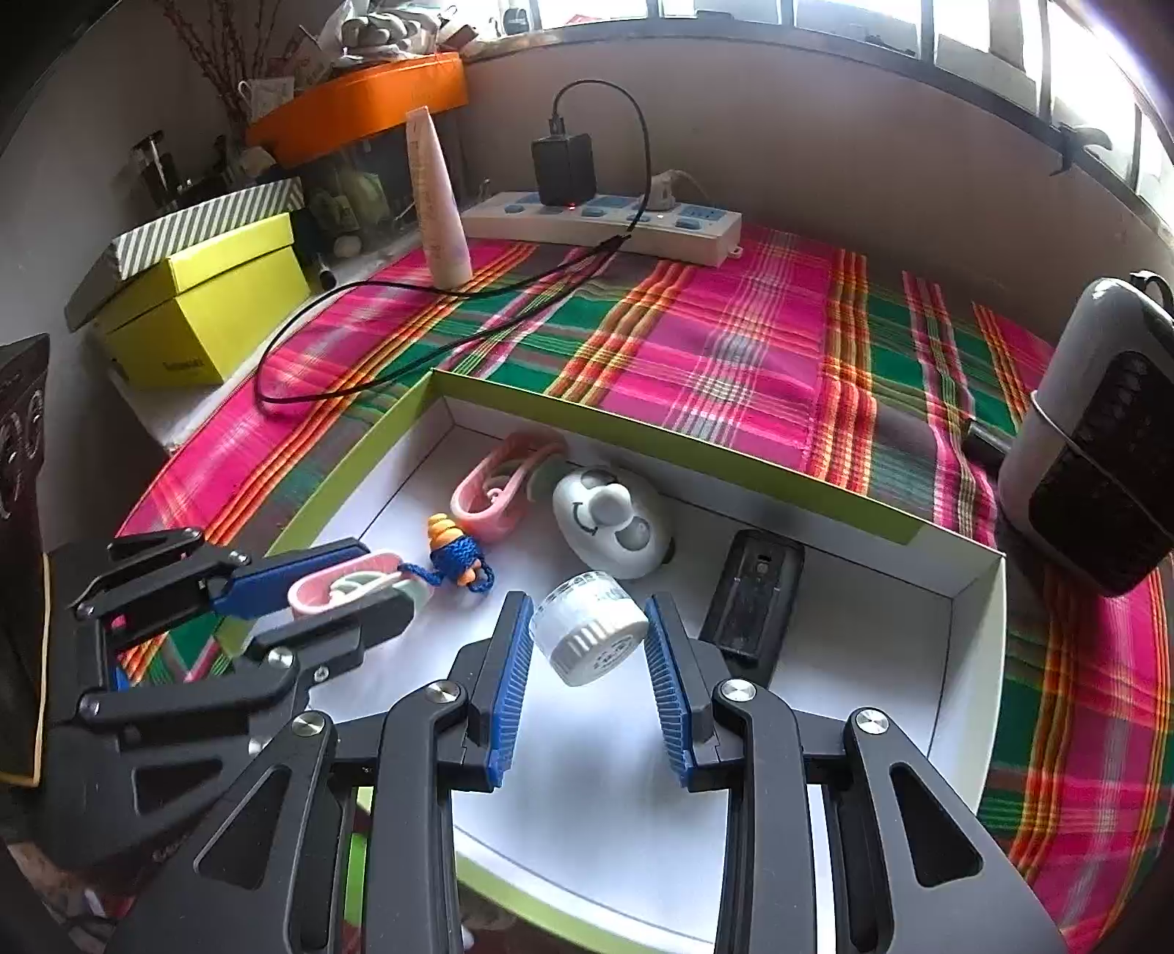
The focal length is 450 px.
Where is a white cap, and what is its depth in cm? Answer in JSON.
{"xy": [588, 624], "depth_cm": 10.3}
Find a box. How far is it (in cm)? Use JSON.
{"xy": [210, 332], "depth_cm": 26.5}
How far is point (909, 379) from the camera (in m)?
0.21
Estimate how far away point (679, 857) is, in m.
0.10
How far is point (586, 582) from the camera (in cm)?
11.4
